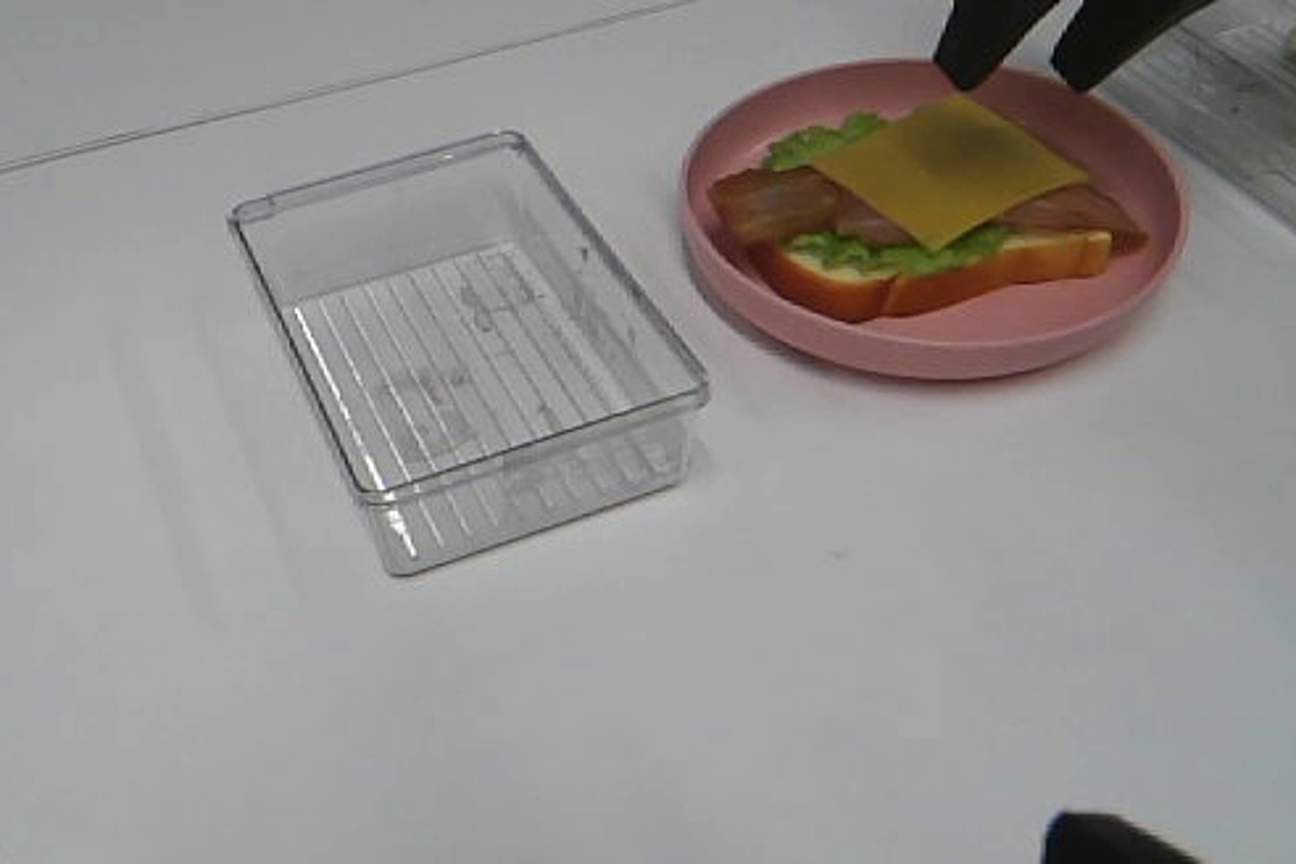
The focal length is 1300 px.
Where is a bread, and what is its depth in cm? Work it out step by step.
Position in the image: (854, 296)
Edge pixels: (769, 285), (1106, 268)
Size in the image = √((1106 - 769)² + (285 - 268)²) = 337 px
True size ≈ 14.1 cm
Distance from the camera = focal length · true size / size in the image = 1300 · 14.1 / 337 = 54.4 cm
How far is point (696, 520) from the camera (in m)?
0.484
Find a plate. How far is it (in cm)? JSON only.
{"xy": [1026, 327], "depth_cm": 53.7}
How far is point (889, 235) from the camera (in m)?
0.538
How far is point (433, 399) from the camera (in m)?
0.534
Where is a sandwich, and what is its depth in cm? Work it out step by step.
Position in the image: (873, 217)
Edge pixels: (738, 245), (1083, 170)
Size in the image = √((1083 - 738)² + (245 - 170)²) = 353 px
True size ≈ 15.0 cm
Distance from the camera = focal length · true size / size in the image = 1300 · 15.0 / 353 = 55.2 cm
